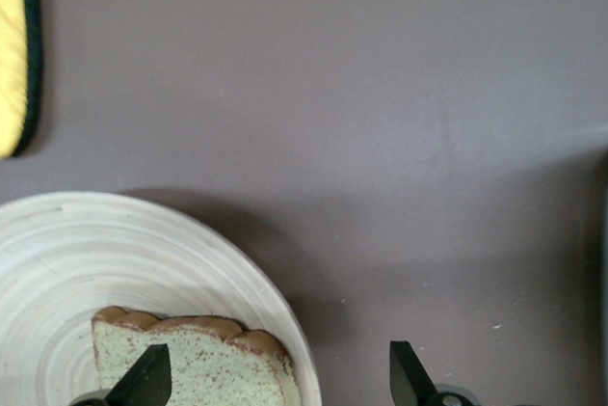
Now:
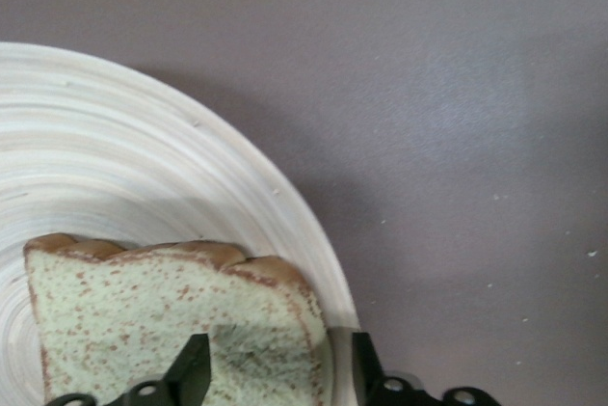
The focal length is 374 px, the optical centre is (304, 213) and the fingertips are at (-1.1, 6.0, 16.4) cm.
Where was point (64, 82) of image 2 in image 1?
[125, 214]
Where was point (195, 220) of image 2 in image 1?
[208, 301]
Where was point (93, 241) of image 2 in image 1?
[137, 313]
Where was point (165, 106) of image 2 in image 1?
[190, 232]
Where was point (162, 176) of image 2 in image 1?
[186, 272]
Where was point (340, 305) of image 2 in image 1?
[305, 366]
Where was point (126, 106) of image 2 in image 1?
[165, 227]
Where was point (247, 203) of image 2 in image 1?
[244, 295]
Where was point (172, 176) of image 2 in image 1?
[194, 273]
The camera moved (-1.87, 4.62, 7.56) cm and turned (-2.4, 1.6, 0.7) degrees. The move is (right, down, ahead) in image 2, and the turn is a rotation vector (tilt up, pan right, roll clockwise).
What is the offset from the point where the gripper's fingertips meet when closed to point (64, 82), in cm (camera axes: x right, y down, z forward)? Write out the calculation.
In image 1: (125, 214)
Lens distortion: small
Without the rotation = (125, 214) rotated by (2.4, -1.6, -0.7) degrees = (112, 201)
Parallax in y = 201 - 82 = 119 px
Pixels from centre = 201 - 213 = -12 px
Depth = (focal length * move down - pixels from centre * move ahead) / parallax = (374 * 4.62 - (-12) * 7.56) / 119 = (1727.88 - (-90.72)) / 119 = 1818.6 / 119 = 15.3 cm
Right of the camera ~ -10.0 cm
Down from the camera ~ -5.4 cm
Offset = (right, down, depth) - fingertips = (-10.0, -5.4, 15.3) - (-1.1, 6.0, 16.4) = (-8.9, -11.4, -1.1) cm
Would closing now pinch that exact spot? no
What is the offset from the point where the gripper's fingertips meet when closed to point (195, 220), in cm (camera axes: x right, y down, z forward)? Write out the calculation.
In image 1: (208, 301)
Lens distortion: small
Without the rotation = (208, 301) rotated by (2.4, -1.6, -0.7) degrees = (199, 286)
Parallax in y = 286 - 220 = 66 px
Pixels from centre = 286 - 213 = 73 px
Depth = (focal length * move down - pixels from centre * move ahead) / parallax = (374 * 4.62 - 73 * 7.56) / 66 = (1727.88 - 551.88) / 66 = 1176 / 66 = 17.8 cm
Right of the camera = (x - centre x) * depth / focal length = (195 - 304) * 17.8 / 374 = -5.2 cm
Down from the camera = (y - centre y) * depth / focal length = (220 - 213) * 17.8 / 374 = 0.3 cm
Offset = (right, down, depth) - fingertips = (-5.2, 0.3, 17.8) - (-1.1, 6.0, 16.4) = (-4.1, -5.7, 1.4) cm
Would closing now pinch that exact spot? no
